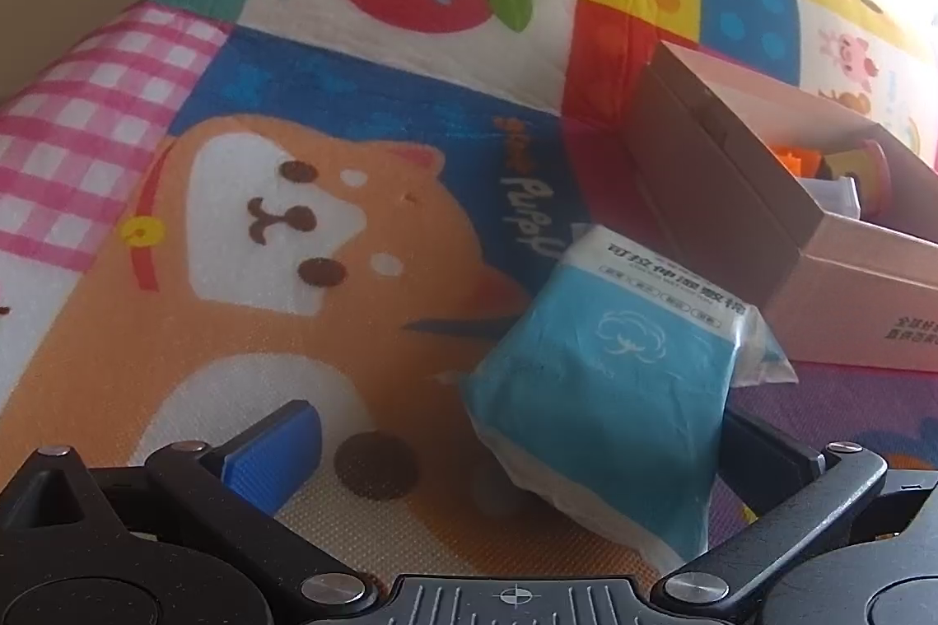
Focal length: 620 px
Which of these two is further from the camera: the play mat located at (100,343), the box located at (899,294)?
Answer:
The box
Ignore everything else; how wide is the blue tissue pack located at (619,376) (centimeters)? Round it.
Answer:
6 cm
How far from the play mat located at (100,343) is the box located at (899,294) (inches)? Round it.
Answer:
11 in
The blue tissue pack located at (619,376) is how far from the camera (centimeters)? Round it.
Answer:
14 cm
